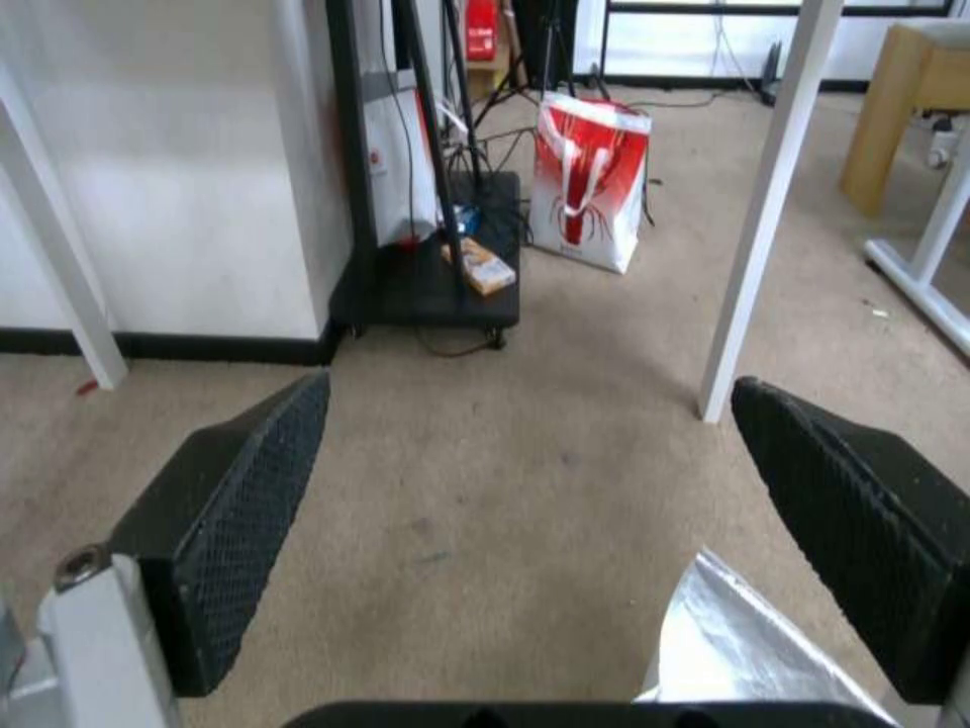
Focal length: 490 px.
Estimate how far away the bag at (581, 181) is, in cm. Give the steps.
True size ≈ 28.3 cm
Edges: (534, 176), (641, 188)
Size in pixels = sqrt((641 - 534)^2 + (188 - 176)^2) = 108 px
Distance from the camera = focal length * true size / size in pixels = 490 * 28.3 / 108 = 128.4 cm
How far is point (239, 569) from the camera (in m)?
0.079
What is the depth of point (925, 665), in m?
0.071
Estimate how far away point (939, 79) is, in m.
1.442
